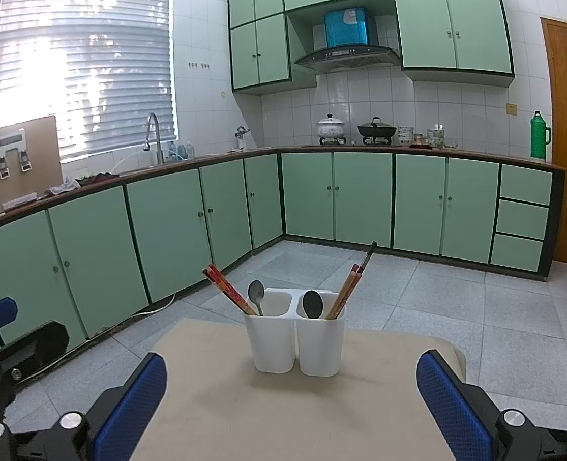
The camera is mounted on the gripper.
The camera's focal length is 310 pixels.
Camera distance of the dark spoon at (313, 304)? (in centimeters) Roughly is fine. Answer in a sentence.
Answer: The camera sees the dark spoon at (313, 304) at a depth of 46cm.
Depth check: is the spot at (411, 308) in front of the silver spoon at (257, 295) from the camera's point of view? True or false?
Answer: false
What is the depth value of the white two-compartment holder at (295, 344)? (in centimeters) Roughly is fine. Answer in a sentence.
Answer: Seen from the camera, the white two-compartment holder at (295, 344) lies at a depth of 46cm.
For this image, is the camera closer to the spot at (516, 86) or not, when compared with the spot at (68, 253)? True or false?
Answer: false
What distance is the spot at (423, 188) from the camera at? (in centimeters) Roughly is fine. Answer in a sentence.
Answer: Along the camera's viewing axis, the spot at (423, 188) is 192cm out.
